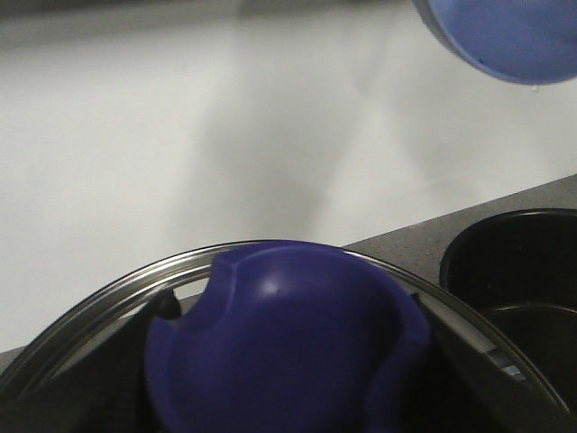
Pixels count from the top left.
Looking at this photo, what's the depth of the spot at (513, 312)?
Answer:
36.0 cm.
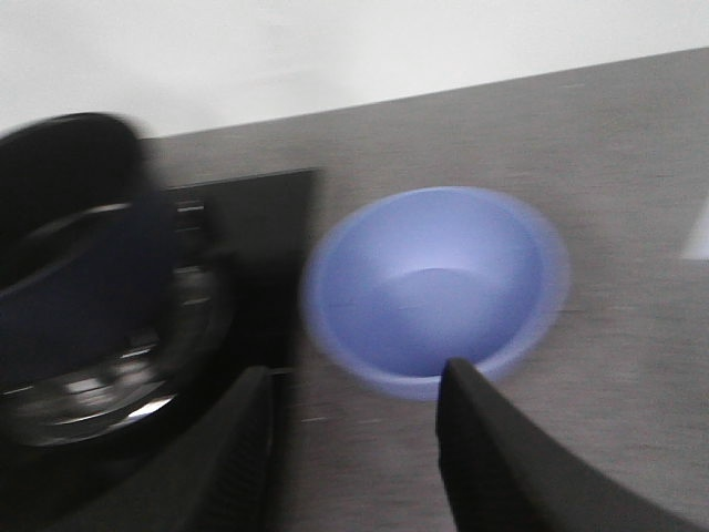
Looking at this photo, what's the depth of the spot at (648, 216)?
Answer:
41.8 cm.
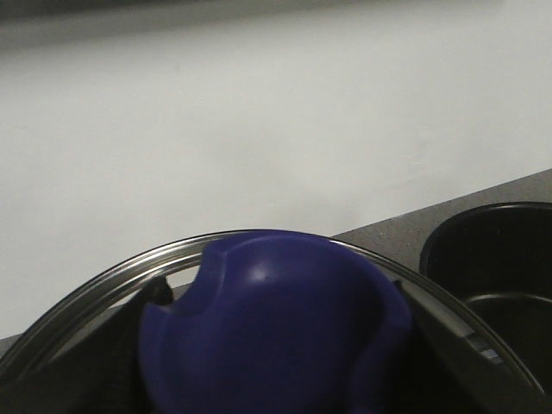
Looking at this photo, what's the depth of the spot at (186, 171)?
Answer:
40.5 cm.
